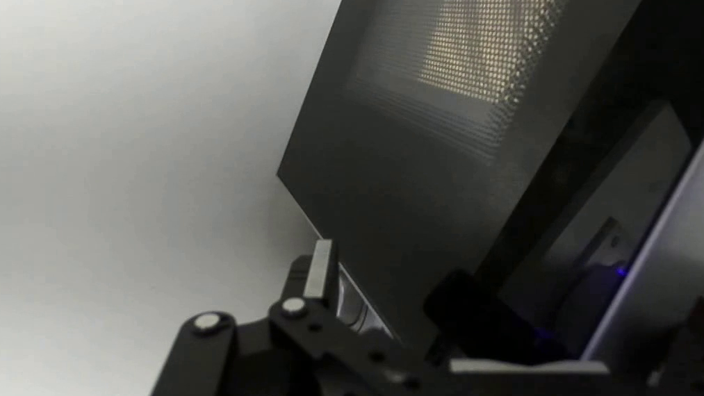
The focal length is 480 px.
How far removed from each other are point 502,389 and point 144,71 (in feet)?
0.870

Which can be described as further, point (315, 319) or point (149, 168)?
point (149, 168)

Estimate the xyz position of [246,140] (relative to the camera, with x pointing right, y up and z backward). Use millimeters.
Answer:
(-68, 37, -311)

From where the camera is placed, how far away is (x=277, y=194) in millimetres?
331

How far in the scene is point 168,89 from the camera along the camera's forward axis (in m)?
0.285

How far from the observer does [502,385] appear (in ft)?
0.273

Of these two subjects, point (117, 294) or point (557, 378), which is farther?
point (117, 294)

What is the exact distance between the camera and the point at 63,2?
0.832ft

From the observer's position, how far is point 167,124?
29.1 cm

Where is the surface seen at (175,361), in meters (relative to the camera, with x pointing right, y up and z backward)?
(-0.036, -0.033, -0.098)

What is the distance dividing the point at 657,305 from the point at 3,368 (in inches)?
14.22

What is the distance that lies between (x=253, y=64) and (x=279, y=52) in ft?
0.059

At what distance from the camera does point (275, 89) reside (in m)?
0.306

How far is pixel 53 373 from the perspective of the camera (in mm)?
320

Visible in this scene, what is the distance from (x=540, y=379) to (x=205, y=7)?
10.47 inches

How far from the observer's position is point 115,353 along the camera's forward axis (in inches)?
13.01

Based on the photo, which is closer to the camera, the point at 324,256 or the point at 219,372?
the point at 219,372
